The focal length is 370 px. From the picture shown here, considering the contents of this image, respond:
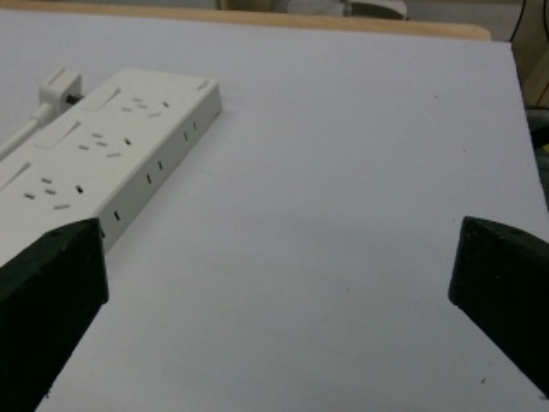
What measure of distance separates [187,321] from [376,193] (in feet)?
0.41

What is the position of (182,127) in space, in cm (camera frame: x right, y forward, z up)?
(-5.9, 23.5, 5.0)

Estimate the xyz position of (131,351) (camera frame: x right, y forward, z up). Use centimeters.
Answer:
(-6.1, 15.3, -6.2)

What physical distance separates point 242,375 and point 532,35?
1.53m

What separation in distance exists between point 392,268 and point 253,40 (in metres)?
0.28

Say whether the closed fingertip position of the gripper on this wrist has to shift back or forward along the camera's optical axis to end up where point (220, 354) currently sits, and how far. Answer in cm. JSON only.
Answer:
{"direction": "forward", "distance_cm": 4.0}

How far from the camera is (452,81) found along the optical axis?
0.991ft

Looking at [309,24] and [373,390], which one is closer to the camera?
[373,390]

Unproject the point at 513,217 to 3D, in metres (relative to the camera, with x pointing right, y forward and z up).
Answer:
(0.123, 0.203, -0.006)

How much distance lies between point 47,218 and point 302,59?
0.26 metres

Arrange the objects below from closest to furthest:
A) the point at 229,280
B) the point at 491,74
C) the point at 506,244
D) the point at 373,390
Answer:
the point at 506,244, the point at 373,390, the point at 229,280, the point at 491,74

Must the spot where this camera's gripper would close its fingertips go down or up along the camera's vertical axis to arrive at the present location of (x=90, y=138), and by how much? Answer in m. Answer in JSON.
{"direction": "up", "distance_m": 0.048}

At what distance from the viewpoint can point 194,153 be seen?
247 mm

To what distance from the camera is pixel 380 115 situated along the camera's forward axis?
271 millimetres

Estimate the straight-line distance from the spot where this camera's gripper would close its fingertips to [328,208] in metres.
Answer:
0.10

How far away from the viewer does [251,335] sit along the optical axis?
0.519 ft

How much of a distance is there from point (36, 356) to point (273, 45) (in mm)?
352

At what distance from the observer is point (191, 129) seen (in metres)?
0.24

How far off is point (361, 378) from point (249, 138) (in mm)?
166

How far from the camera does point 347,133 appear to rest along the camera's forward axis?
258 millimetres

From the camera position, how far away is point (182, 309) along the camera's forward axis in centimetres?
16.7

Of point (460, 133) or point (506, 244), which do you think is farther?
point (460, 133)

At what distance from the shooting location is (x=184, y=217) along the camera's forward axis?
0.679 feet

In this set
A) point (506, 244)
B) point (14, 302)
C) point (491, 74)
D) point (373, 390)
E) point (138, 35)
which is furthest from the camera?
point (138, 35)

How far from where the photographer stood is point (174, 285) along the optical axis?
0.576 ft

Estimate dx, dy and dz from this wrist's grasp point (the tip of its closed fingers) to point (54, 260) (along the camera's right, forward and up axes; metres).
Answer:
(-0.043, -0.042, -0.004)

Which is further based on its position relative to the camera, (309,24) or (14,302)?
(309,24)
